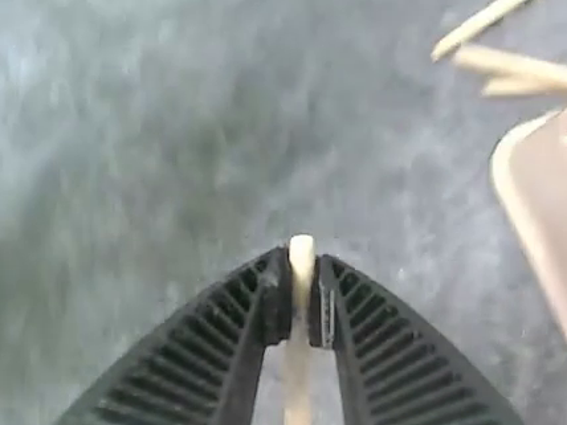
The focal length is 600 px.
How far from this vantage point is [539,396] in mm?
210

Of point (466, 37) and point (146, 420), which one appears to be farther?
point (466, 37)

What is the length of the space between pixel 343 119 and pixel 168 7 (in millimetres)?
79

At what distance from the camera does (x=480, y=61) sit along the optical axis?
237mm

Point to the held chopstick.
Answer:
[297,388]

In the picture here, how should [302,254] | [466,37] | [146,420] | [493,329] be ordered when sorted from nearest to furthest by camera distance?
[146,420] < [302,254] < [493,329] < [466,37]

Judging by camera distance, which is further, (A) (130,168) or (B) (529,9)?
(B) (529,9)

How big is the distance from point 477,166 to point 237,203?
94mm

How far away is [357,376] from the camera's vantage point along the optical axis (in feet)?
0.327

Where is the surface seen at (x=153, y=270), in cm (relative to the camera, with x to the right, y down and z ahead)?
(-4.4, 2.0, 21.1)

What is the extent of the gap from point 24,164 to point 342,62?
0.393 feet

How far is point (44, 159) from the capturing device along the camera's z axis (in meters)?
0.216

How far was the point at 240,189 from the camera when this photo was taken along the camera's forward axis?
0.716ft

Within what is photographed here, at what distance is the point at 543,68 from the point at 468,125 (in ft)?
0.152

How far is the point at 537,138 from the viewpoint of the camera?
202 mm

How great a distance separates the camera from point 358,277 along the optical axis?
128mm

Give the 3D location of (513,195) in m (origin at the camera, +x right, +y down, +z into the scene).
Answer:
(0.088, -0.006, 0.223)

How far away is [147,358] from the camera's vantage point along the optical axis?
9.9 centimetres
